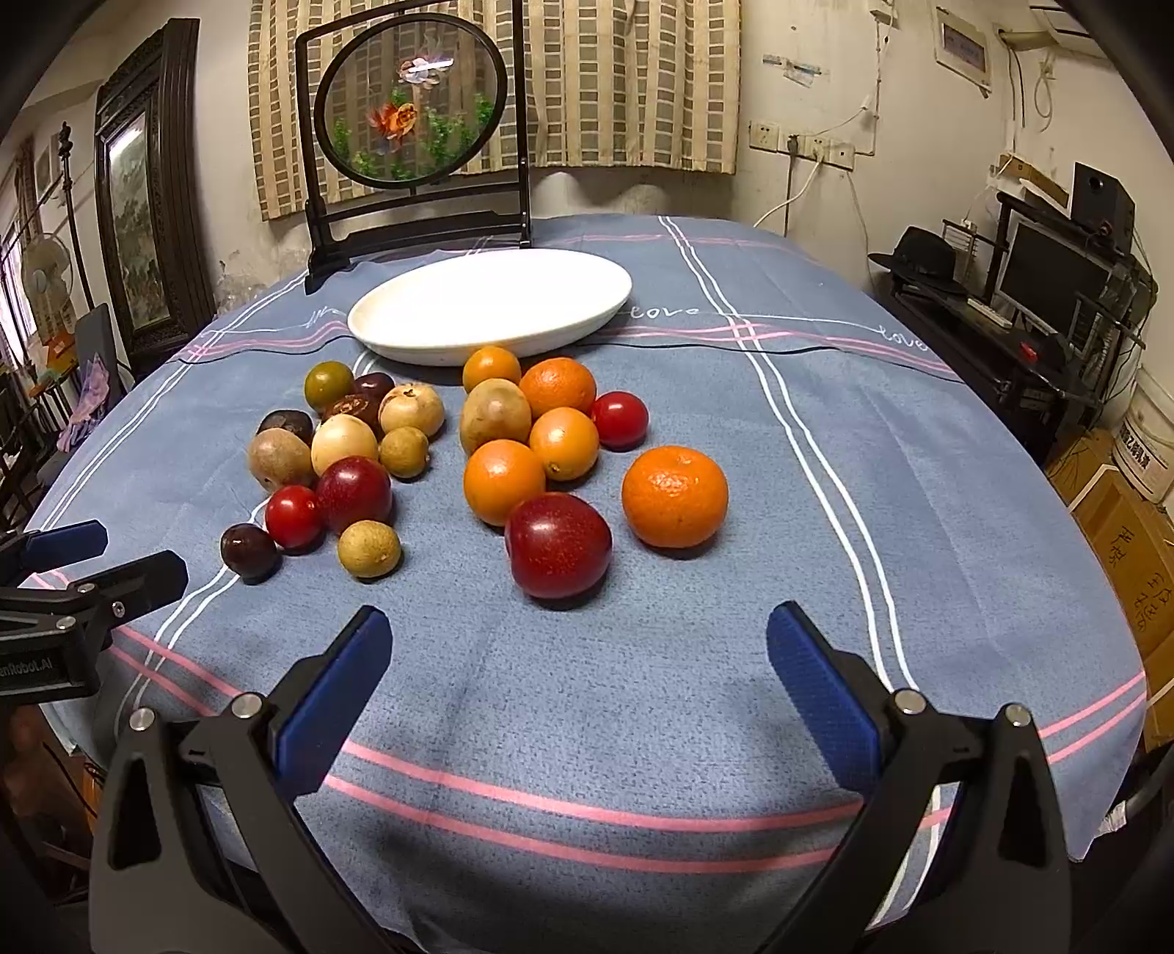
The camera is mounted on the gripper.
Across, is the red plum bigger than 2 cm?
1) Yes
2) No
1
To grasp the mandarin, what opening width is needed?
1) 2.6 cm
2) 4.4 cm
2
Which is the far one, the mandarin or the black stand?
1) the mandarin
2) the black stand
2
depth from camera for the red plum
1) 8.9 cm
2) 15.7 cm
2
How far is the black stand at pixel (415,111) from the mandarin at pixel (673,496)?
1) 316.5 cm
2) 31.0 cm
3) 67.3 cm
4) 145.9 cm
3
